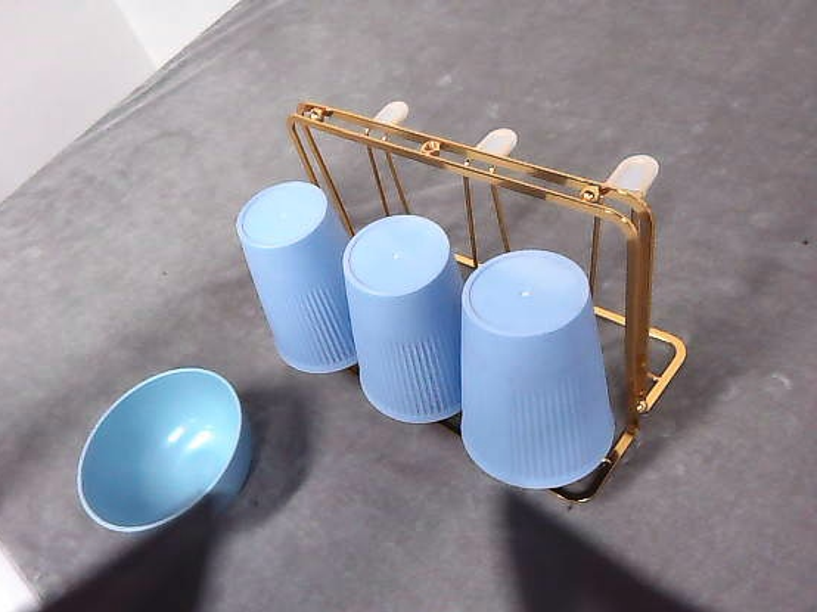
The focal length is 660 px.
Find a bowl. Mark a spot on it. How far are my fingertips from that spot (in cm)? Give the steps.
Where the fingertips would meet: pixel (362, 511), depth ~ 12.3 cm
Bowl: pixel (170, 446), depth ~ 49.8 cm
Ahead = object depth - fingertip depth = 49.8 - 12.3 = 37.5 cm
Right of the fingertips ~ -14.1 cm
Down from the fingertips ~ 4.1 cm
Distance = sqrt(ahead**2 + right**2 + down**2) = sqrt(37.5**2 + (-14.1)**2 + 4.1**2) = 40.3 cm
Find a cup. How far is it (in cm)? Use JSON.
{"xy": [401, 273], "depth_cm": 33.7}
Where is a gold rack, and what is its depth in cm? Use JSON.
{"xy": [602, 210], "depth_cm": 28.6}
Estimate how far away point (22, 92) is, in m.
1.36
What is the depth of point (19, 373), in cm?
63.3
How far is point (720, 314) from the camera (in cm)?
42.8
